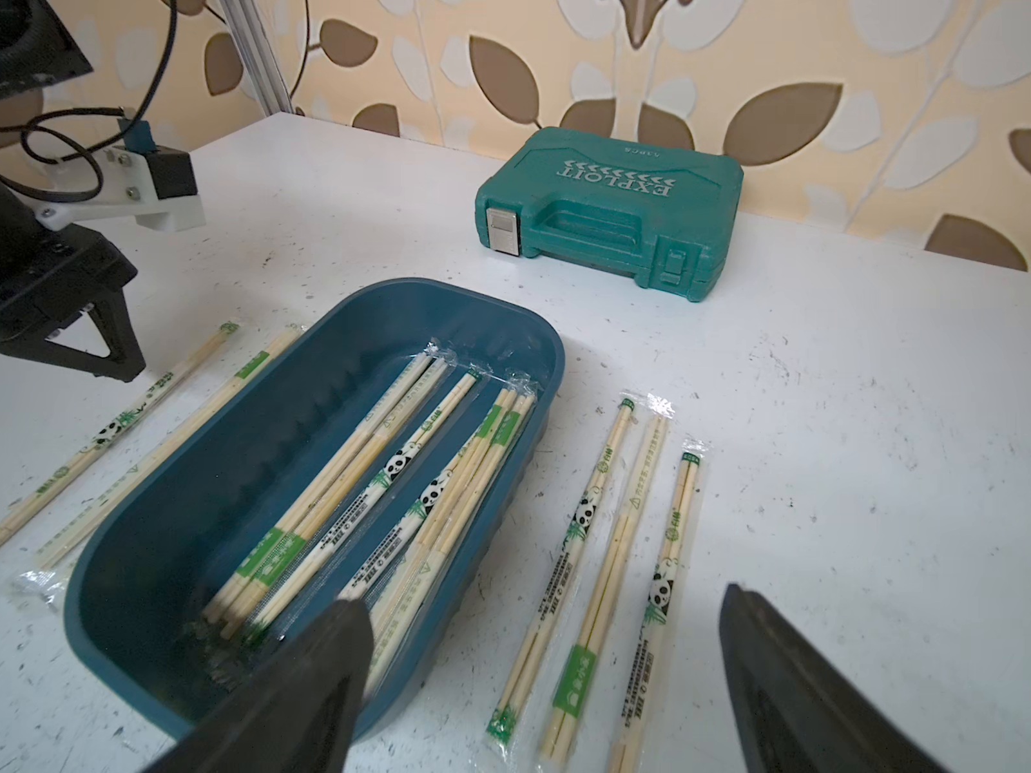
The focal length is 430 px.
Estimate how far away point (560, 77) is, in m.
0.542
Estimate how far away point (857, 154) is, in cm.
46.4
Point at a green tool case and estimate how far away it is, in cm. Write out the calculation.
Location: (611, 205)
Edges: (494, 175), (731, 234)
Size in pixels = sqrt((731 - 494)**2 + (234 - 175)**2) = 244 px
Actual size ~ 24.0 cm
Depth = focal length * actual size / size in pixels = 430 * 24.0 / 244 = 42.3 cm
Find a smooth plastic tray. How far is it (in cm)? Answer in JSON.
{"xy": [173, 540], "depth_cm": 23.0}
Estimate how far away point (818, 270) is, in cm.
44.3
